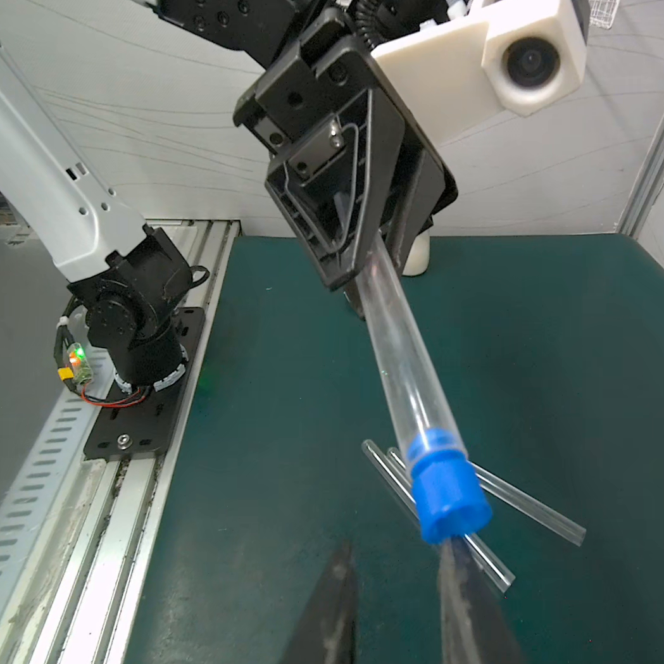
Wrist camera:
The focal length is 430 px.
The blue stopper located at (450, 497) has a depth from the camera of 0.090 metres.
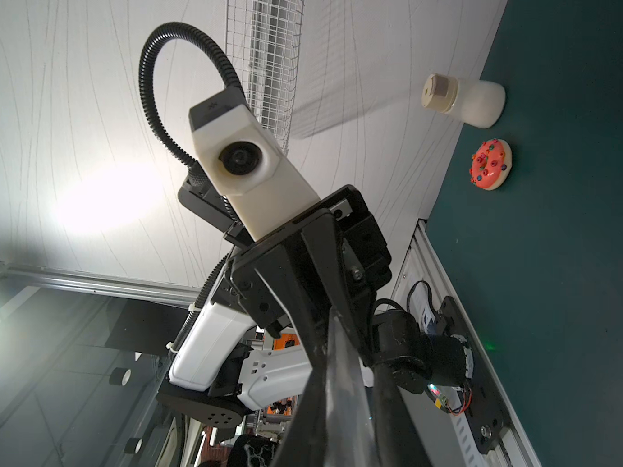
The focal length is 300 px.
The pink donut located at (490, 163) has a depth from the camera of 0.416 metres.
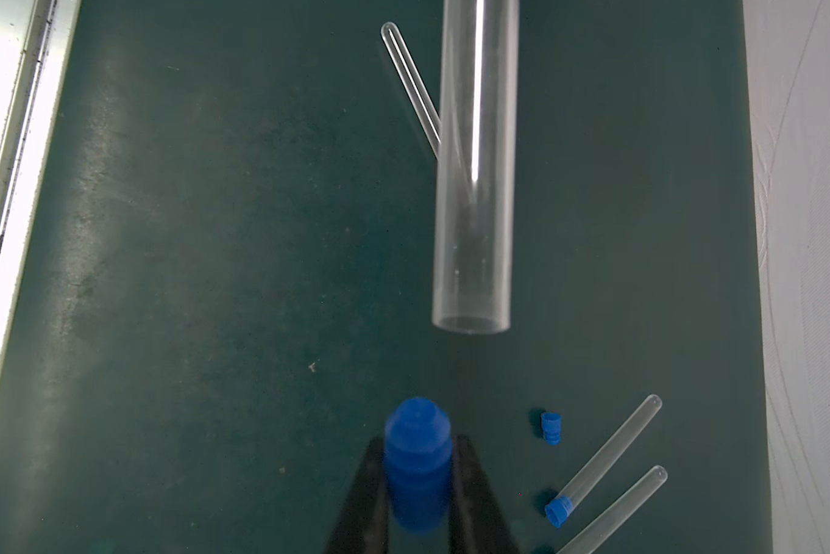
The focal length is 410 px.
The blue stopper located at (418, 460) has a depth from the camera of 0.080 metres.
